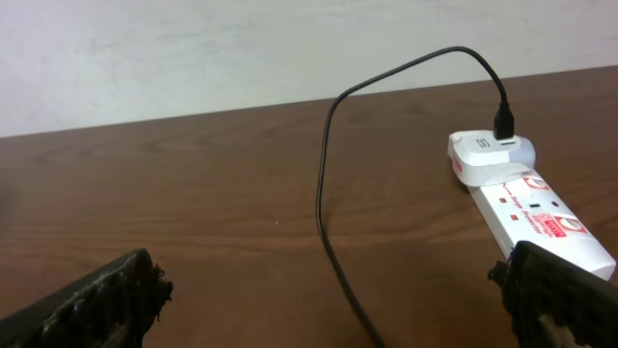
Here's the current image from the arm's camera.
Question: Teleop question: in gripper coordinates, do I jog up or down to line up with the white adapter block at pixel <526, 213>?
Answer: down

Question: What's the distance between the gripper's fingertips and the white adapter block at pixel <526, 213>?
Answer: 0.265m

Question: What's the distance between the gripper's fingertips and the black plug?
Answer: 0.299m

